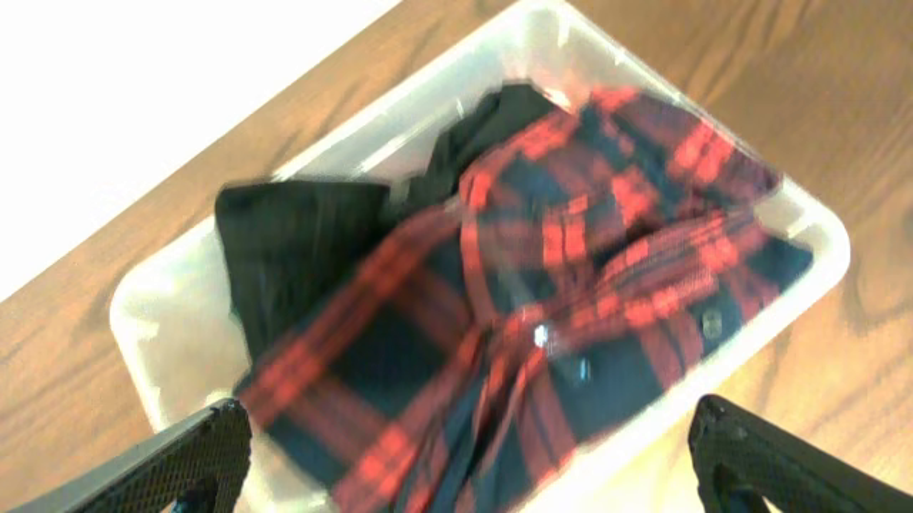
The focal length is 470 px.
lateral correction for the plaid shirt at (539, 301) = Right.
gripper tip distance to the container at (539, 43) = 33.2 centimetres.
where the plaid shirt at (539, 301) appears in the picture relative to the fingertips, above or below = Above.
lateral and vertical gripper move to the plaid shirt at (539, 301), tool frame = Right: 4.8 centimetres / down: 7.1 centimetres.
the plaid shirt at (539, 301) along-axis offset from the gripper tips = 16.3 centimetres.
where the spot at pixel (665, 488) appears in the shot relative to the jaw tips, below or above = Below.
